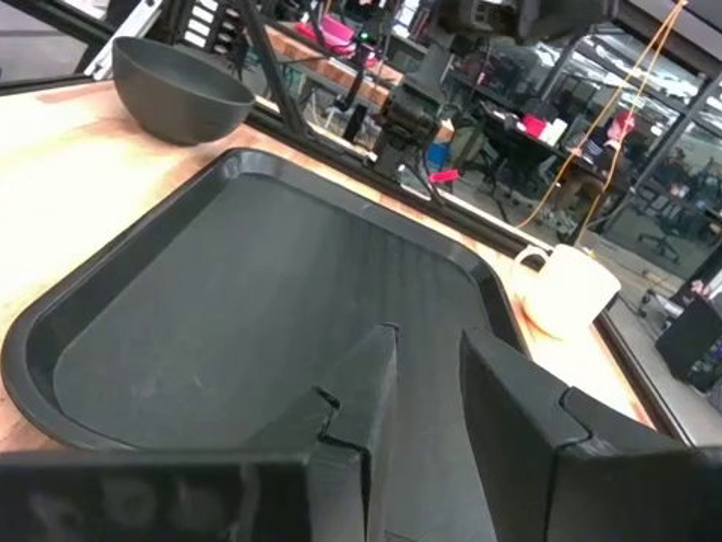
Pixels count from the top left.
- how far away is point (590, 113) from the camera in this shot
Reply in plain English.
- Point (590, 113) is at a depth of 3.815 m.
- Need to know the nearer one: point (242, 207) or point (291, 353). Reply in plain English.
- Of point (242, 207) and point (291, 353), the camera is closer to point (291, 353).
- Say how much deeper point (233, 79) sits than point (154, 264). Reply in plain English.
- Compared with point (154, 264), point (233, 79) is farther from the lens by 0.234 m.
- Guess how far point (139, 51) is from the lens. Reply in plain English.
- From the lens, point (139, 51) is about 0.549 m away.
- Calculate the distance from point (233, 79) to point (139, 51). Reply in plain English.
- The vector from point (233, 79) to point (139, 51) has a length of 0.104 m.
